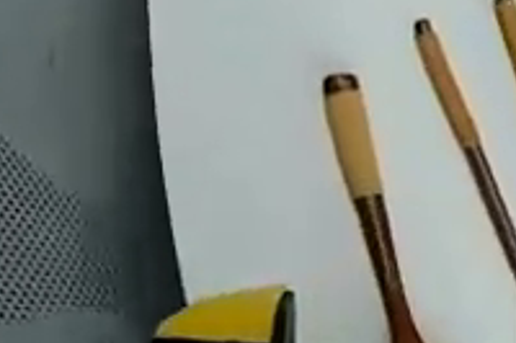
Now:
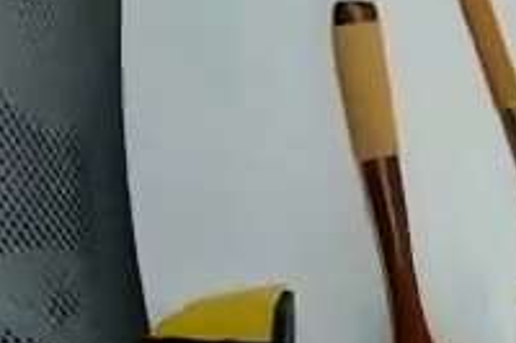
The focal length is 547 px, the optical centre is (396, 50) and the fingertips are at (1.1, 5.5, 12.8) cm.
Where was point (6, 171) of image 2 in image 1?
[52, 243]
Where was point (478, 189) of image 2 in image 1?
[449, 216]
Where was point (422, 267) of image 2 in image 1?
[408, 281]
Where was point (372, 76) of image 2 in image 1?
[358, 132]
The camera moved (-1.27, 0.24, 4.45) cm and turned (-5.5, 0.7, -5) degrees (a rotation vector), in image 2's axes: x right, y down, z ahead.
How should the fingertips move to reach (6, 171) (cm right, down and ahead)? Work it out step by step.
Match in image 1: (52, 243)
Lens distortion: too large to triangulate
Depth: about 14.6 cm
Right of the camera: about -13.1 cm
Down from the camera: about 4.1 cm
Offset = (right, down, depth) - fingertips = (-13.1, 4.1, 14.6) - (1.1, 5.5, 12.8) = (-14.2, -1.4, 1.8) cm
If I closed now, would that point be between the fingertips? no
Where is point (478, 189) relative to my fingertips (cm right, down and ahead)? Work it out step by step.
Match in image 1: (449, 216)
Lens distortion: small
Without the rotation = (449, 216) rotated by (5.5, -0.7, 5) degrees = (429, 164)
Parallax in x = 429 - 478 = -49 px
Pixels from centre = 429 - 396 = 33 px
Depth = (focal length * move right - pixels from centre * move ahead) / parallax = (547 * (-1.27) - 33 * 4.45) / (-49) = (-694.69 - 146.85) / (-49) = -841.54 / (-49) = 17.2 cm
Right of the camera: about 2.7 cm
Down from the camera: about 4.5 cm
Offset = (right, down, depth) - fingertips = (2.7, 4.5, 17.2) - (1.1, 5.5, 12.8) = (1.6, -1.0, 4.4) cm
If I closed now, would that point be between the fingertips? no
